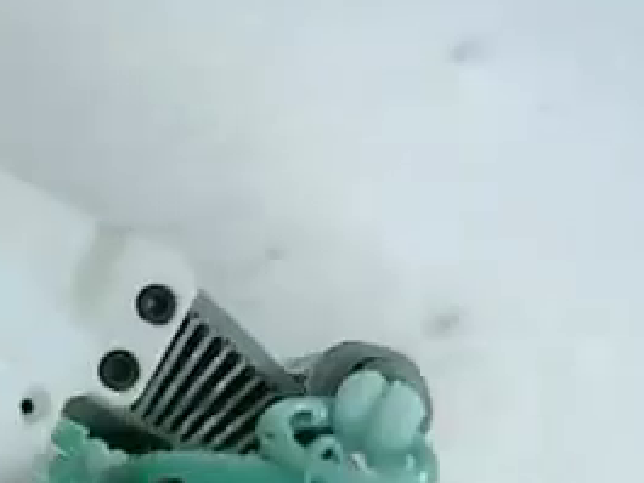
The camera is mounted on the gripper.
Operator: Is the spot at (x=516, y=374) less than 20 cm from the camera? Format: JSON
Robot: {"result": false}
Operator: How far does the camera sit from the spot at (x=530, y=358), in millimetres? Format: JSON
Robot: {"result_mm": 418}
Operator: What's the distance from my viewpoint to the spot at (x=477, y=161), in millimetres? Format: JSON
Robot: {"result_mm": 455}
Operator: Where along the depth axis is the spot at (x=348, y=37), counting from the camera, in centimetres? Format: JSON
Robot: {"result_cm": 46.3}
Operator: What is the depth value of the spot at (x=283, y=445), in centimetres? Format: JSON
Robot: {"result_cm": 16.2}
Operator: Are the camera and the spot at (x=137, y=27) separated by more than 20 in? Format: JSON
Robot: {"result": false}
